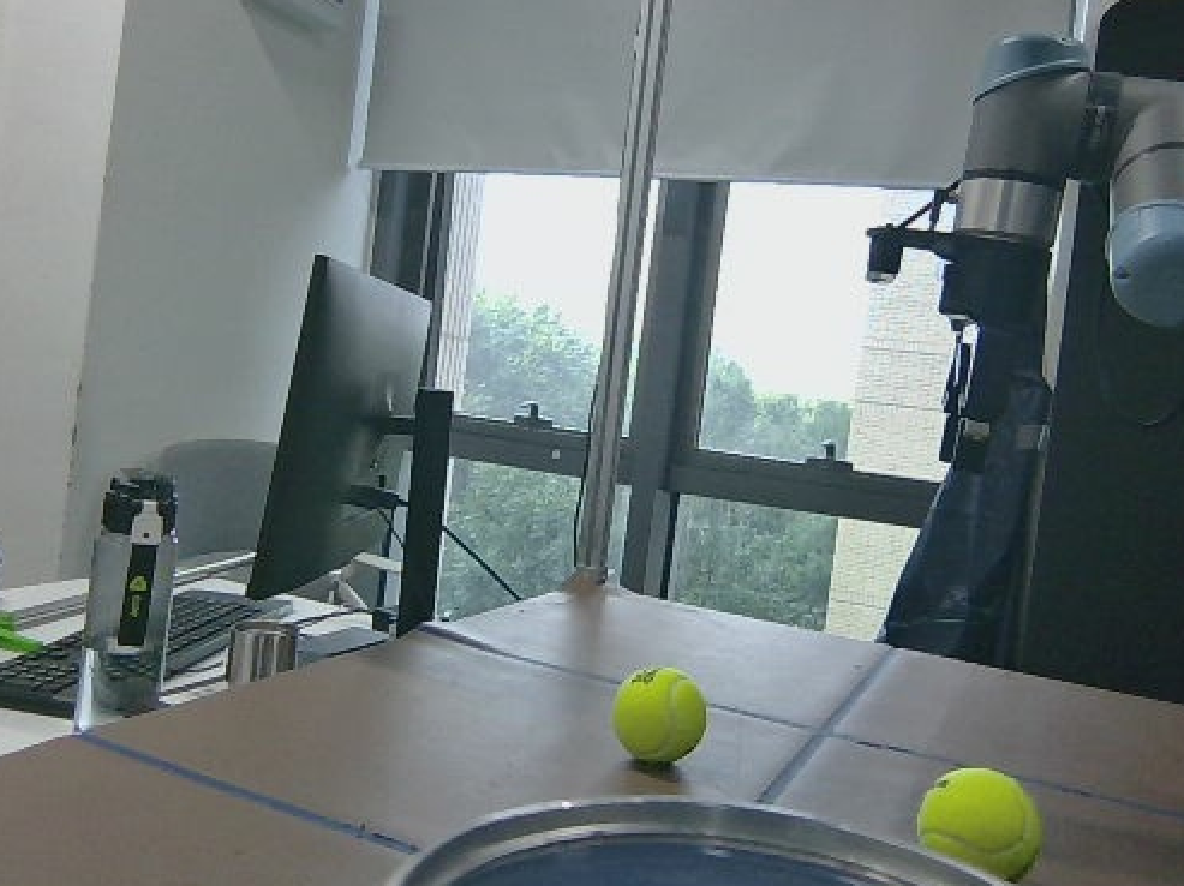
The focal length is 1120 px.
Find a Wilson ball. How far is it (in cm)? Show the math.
Location: (661, 707)
Edge pixels: (659, 668), (659, 762)
Size in the image = 762 − 668 = 94 px
Actual size ≈ 6.3 cm
Distance = focal length × actual size / size in the image = 1120 × 6.3 / 94 = 75.1 cm
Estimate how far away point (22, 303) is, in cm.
226.2
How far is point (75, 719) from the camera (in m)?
0.977
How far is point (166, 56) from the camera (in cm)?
230.9
